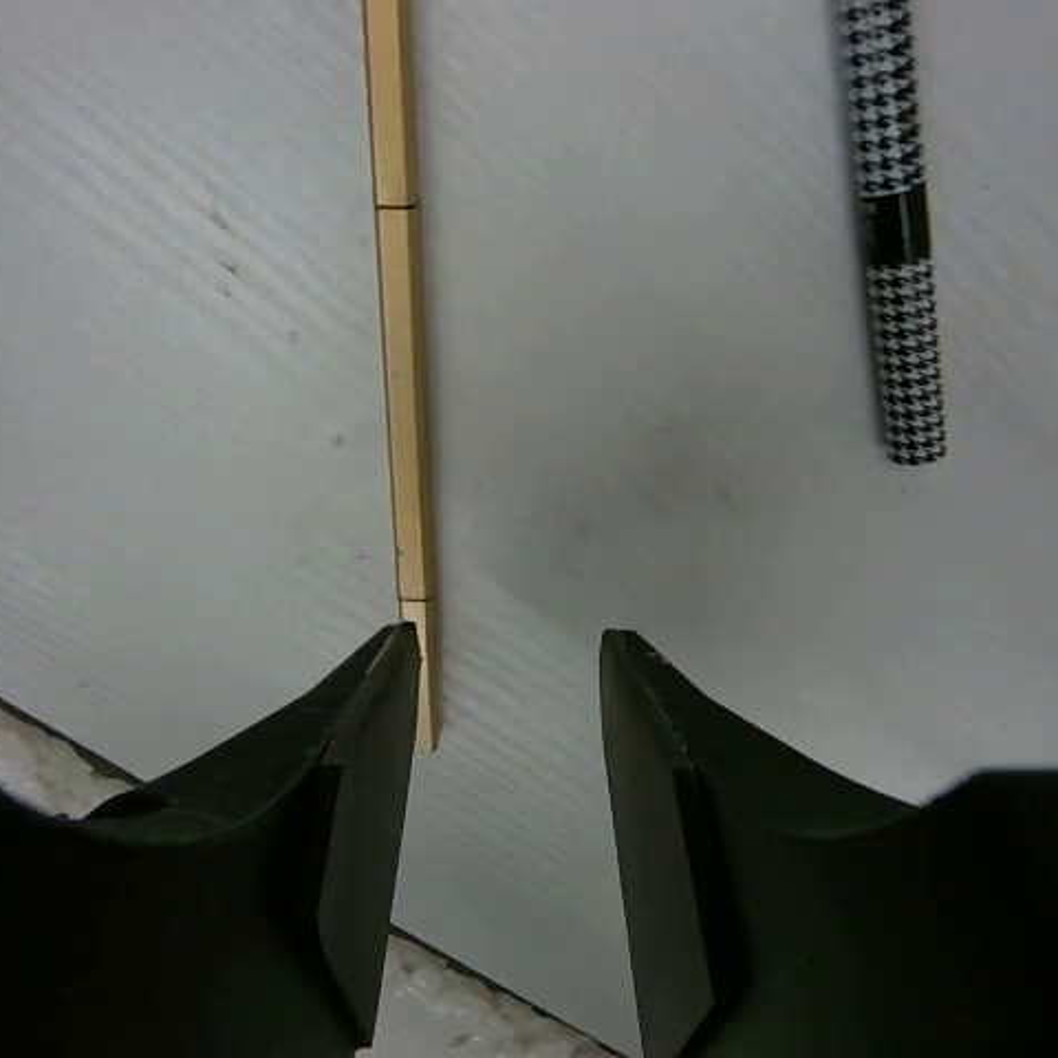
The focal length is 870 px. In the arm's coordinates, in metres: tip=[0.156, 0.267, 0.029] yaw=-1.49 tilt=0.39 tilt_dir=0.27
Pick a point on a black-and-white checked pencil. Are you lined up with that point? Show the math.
Black-and-white checked pencil: at (878, 42)
Where the gripper would land: (517, 577)
Gap right in the image ≈ 0.052 m
Gap up in the image ≈ 0.091 m
Image right, in the arm's axes = (cos(yaw), sin(yaw)) = (cos(-1.49), sin(-1.49)) = (0.081, -0.997)
Image up, in the arm's axes = (-sin(yaw), cos(yaw)) = (0.997, 0.081)
Move = gap right × image right + gap up × image up = 0.052 × (0.081, -0.997) + 0.091 × (0.997, 0.081) = (0.095, -0.044) m
Target = tip + move = (0.156, 0.267) + (0.095, -0.044) = (0.251, 0.223) m
Length of the move = √(0.095² + (-0.044)²) = 0.105 m
Lined up (within 0.02 m)? 0.105 ≥ 0.02, so no
